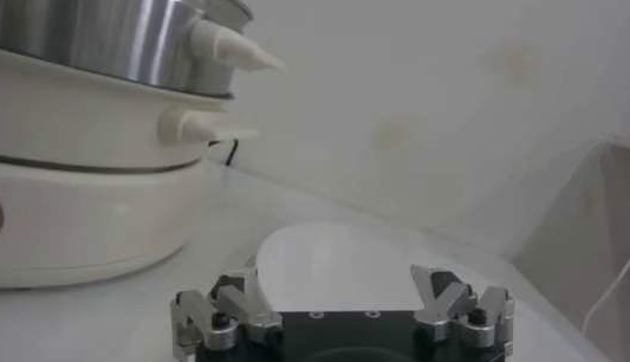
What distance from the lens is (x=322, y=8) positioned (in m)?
0.639

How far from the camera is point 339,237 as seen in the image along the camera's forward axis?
0.473 m

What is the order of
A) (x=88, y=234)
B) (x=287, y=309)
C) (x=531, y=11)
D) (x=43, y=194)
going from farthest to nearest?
(x=531, y=11) > (x=287, y=309) > (x=88, y=234) > (x=43, y=194)

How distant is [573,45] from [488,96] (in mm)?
158

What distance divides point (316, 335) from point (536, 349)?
331mm

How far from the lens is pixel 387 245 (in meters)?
0.515

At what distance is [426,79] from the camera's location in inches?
25.94

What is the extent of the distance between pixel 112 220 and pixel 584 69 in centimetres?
73.4

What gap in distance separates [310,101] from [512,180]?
1.253 ft

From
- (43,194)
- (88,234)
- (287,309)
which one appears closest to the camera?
(43,194)

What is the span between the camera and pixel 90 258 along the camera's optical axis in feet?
0.849

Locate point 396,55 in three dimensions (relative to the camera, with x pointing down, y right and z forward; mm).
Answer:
(-210, 137, 653)

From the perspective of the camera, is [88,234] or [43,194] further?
[88,234]

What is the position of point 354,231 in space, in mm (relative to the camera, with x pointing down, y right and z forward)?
(65, 50, 503)

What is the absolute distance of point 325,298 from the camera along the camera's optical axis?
1.155 feet

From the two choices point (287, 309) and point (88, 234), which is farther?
point (287, 309)

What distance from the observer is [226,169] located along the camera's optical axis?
665 millimetres

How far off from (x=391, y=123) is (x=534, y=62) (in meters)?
0.257

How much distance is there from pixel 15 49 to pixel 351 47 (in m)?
0.525

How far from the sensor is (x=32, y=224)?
228 mm

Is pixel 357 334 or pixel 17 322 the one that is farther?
pixel 17 322

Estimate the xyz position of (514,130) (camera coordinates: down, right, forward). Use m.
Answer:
(-0.087, 0.345, 0.668)

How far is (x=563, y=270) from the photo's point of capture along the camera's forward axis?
0.706m
